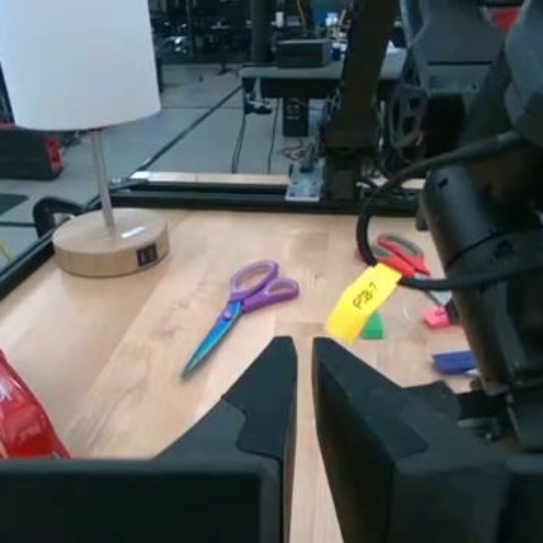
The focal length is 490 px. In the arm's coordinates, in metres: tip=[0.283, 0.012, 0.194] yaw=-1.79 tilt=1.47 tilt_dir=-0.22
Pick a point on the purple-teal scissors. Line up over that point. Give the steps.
Purple-teal scissors: at (275, 288)
Going straight down, the gripper lands: below the image
Offset right in the image ≈ 0.003 m
Offset up in the image ≈ 0.380 m
Image right, in the arm's axes = (cos(yaw), sin(yaw)) = (cos(-1.79), sin(-1.79)) = (-0.217, -0.976)
Image up, in the arm's axes = (-sin(yaw), cos(yaw)) = (0.976, -0.217)
Move = offset right × image right + offset up × image up = 0.003 × (-0.217, -0.976) + 0.380 × (0.976, -0.217) = (0.370, -0.085) m
New position = tip + move = (0.283, 0.012) + (0.370, -0.085) = (0.653, -0.073) m
Distance to move = √(0.370² + (-0.085)²) = 0.380 m
Lined up to begin with (within 0.02 m)? 0.380 ≥ 0.02, so no
